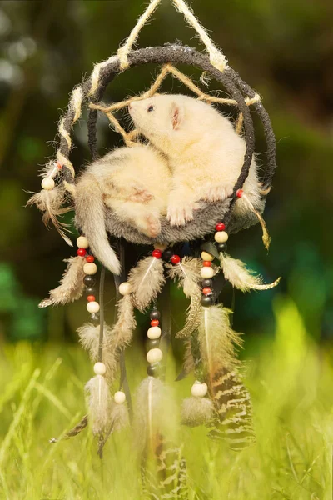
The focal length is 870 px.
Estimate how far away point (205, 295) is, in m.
0.726
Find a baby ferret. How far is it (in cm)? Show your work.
Pixel: (194, 152)
Edges: (156, 97), (237, 208)
Span in pixels = √((237 - 156)² + (208 - 97)²) = 137 px
True span ≈ 12.1 cm
Distance from the camera = focal length · true span / span in pixels = 870 · 12.1 / 137 = 76.8 cm
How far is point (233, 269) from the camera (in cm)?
72.5
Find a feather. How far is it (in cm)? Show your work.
Pixel: (52, 208)
Edges: (42, 189), (72, 246)
Span in pixels = √((72 - 42)² + (246 - 189)²) = 64 px
True span ≈ 5.5 cm
Distance from the camera = focal length · true span / span in pixels = 870 · 5.5 / 64 = 74.8 cm
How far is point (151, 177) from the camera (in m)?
0.750
